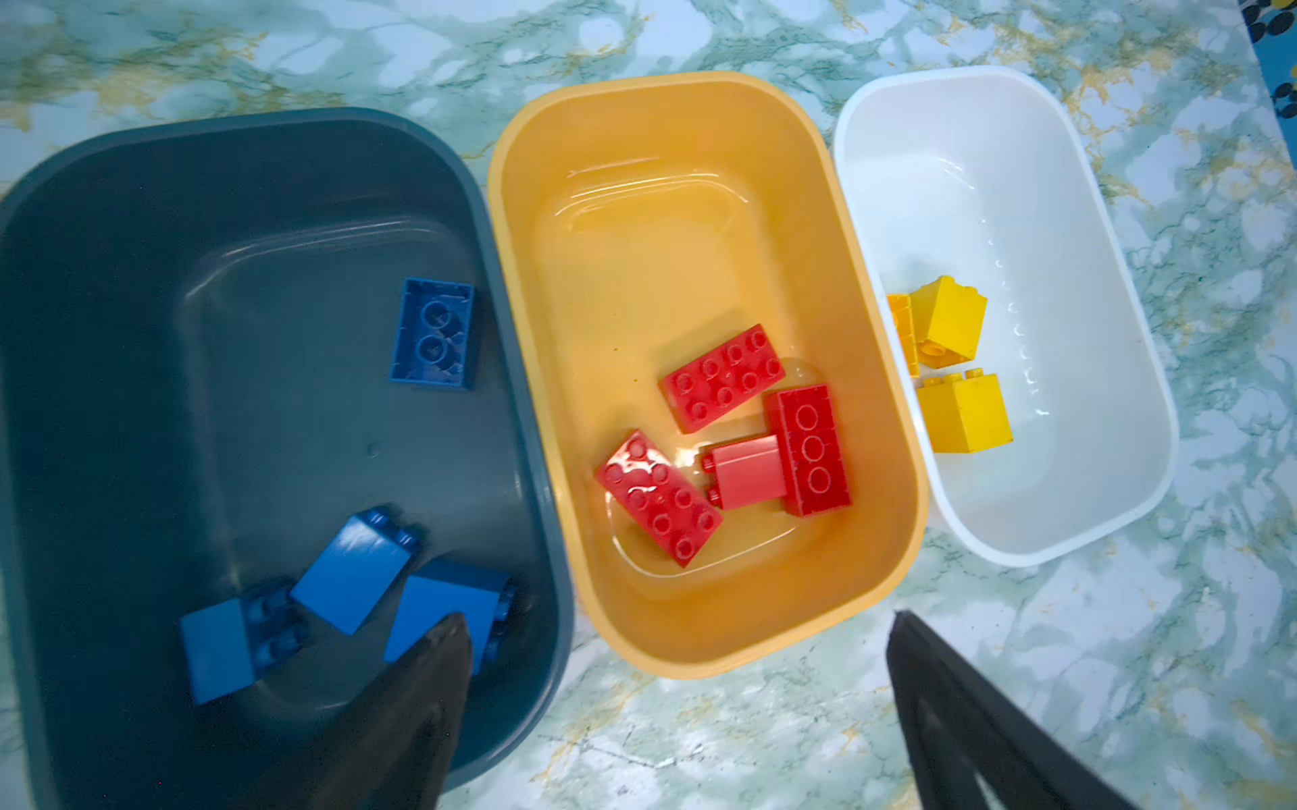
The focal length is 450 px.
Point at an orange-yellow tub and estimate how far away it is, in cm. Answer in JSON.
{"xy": [667, 231], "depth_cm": 27.4}
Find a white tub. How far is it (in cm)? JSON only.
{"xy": [983, 176], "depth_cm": 31.1}
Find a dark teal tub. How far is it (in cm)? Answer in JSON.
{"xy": [281, 316], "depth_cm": 22.5}
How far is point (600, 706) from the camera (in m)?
0.232
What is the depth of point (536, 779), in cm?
22.1
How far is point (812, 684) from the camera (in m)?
0.255
